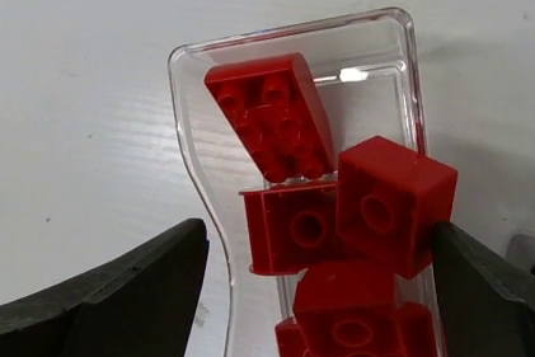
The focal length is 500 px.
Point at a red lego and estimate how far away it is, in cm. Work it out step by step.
Position in the image: (270, 102)
Edge pixels: (252, 61), (293, 176)
Size in pixels = sqrt((293 - 252)**2 + (176 - 61)**2) = 122 px
Real size ~ 4.3 cm
Depth = focal length * real size / size in pixels = 500 * 4.3 / 122 = 17.6 cm
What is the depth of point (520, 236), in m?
0.21
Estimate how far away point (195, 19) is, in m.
0.23
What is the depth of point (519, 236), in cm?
20.7
